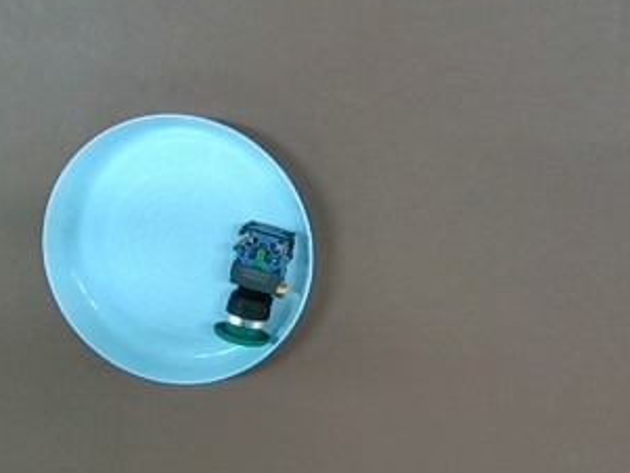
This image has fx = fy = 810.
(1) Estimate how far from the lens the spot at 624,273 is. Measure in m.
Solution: roughly 0.522 m
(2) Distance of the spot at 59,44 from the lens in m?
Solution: roughly 0.561 m
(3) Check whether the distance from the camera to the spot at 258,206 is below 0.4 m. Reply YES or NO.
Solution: NO
